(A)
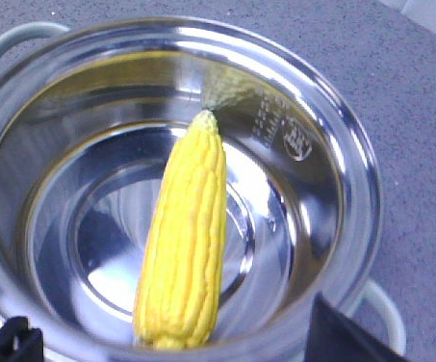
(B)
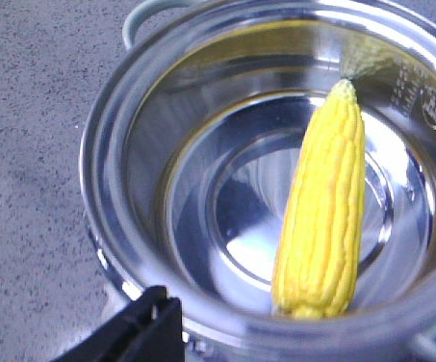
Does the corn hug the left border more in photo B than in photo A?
No
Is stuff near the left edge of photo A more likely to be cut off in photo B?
No
